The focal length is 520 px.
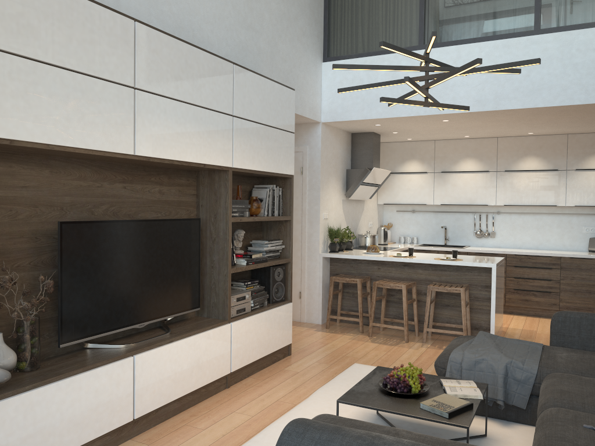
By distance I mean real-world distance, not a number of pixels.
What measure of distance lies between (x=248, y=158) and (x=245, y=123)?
27 cm

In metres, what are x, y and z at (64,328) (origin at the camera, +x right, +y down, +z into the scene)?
(-1.29, 0.58, 2.85)

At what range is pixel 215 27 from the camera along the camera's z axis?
4224 millimetres

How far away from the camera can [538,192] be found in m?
6.91

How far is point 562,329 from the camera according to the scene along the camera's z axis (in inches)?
149

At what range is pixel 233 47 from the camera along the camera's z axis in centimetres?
446

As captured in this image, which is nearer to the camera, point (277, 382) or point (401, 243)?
point (277, 382)

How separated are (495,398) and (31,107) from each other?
10.3 feet

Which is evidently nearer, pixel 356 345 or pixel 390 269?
pixel 356 345

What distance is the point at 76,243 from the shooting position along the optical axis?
9.53ft

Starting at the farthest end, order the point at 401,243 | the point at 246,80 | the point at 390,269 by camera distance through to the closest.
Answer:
1. the point at 401,243
2. the point at 390,269
3. the point at 246,80

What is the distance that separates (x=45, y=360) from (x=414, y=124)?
4723mm

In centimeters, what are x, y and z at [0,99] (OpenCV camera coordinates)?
(-132, -55, 229)

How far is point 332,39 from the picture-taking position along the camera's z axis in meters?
6.04

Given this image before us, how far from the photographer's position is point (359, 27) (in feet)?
19.3

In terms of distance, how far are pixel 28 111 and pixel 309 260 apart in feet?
13.6

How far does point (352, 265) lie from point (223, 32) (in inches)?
122

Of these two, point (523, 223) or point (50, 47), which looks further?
point (523, 223)

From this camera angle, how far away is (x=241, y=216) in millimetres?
4159

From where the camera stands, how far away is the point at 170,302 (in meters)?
3.61

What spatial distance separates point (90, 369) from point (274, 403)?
1386 mm

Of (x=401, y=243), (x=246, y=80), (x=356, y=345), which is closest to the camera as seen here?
(x=246, y=80)

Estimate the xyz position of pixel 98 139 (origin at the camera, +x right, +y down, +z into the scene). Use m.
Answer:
(-1.07, -0.45, 2.78)
